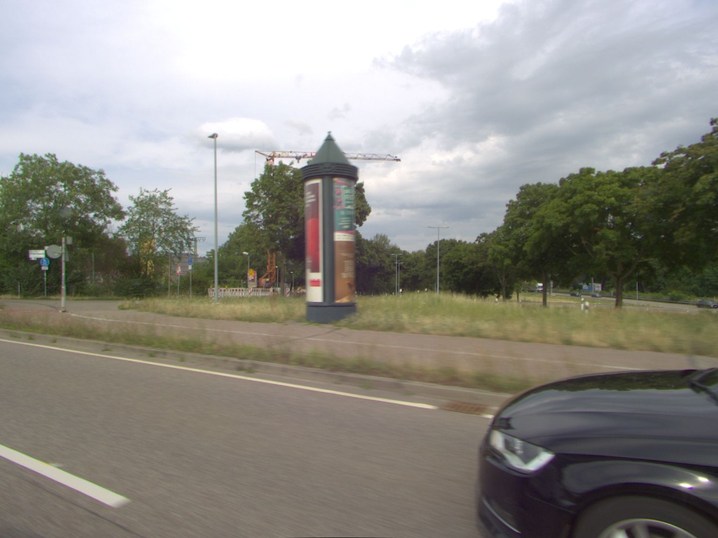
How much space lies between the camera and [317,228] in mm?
12583

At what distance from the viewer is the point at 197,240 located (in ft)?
129

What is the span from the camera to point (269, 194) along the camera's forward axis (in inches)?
1531

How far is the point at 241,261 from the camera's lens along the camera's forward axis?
72016 mm

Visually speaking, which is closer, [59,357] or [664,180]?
[59,357]

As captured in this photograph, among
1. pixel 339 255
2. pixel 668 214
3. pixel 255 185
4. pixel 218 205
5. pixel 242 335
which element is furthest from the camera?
pixel 255 185

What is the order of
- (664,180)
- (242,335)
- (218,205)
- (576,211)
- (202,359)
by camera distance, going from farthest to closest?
(576,211) > (664,180) > (218,205) > (242,335) > (202,359)

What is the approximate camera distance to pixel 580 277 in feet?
168

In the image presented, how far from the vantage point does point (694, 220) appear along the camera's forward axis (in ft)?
98.3

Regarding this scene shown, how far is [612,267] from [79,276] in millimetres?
45312

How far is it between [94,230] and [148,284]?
245 inches

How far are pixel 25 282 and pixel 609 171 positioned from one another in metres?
46.4

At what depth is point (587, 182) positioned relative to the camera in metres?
36.5

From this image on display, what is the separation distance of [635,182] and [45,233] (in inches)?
1933

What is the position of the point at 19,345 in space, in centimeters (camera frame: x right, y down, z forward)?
(-755, 163, 942)

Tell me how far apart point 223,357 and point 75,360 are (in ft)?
9.10

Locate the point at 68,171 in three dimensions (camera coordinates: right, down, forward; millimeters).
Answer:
(-21320, -6906, 31414)

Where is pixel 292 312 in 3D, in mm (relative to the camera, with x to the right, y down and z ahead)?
(-2181, 1374, 14277)

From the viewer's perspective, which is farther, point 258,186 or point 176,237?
point 258,186

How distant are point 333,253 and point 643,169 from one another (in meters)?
34.9

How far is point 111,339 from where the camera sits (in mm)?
9471

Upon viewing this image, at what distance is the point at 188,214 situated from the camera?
3884cm

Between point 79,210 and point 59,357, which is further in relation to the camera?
point 79,210
